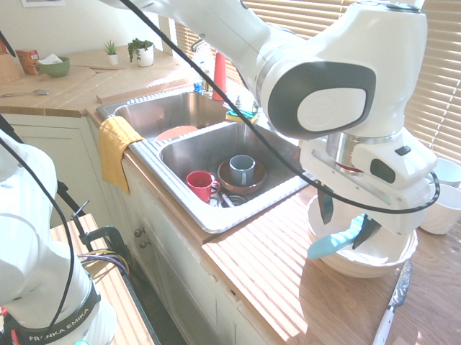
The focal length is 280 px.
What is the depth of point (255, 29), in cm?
34.3
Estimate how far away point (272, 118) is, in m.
0.29
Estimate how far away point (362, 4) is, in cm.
26.8
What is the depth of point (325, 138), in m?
0.42
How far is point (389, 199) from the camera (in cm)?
35.2
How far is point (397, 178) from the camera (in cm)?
31.2
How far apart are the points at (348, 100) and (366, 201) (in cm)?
17.3
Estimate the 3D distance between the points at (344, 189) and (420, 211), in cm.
10.1
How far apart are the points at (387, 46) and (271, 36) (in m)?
0.13
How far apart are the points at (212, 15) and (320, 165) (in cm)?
26.4
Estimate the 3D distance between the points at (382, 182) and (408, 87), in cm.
11.0
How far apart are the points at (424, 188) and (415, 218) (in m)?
0.04
